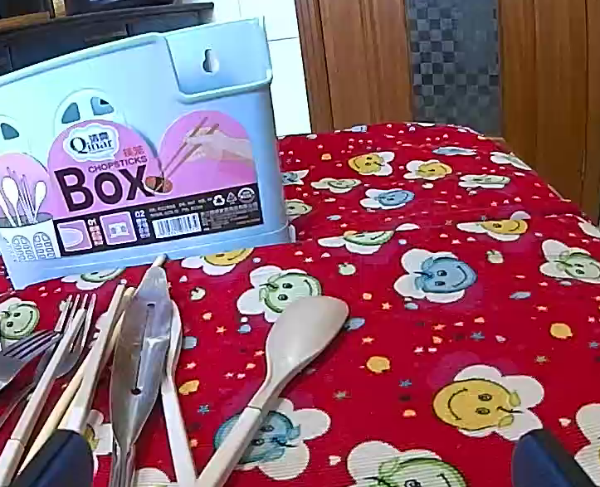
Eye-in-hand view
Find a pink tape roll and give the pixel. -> not visible
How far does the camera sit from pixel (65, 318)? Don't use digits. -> twenty-four centimetres
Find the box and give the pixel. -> (125, 177)
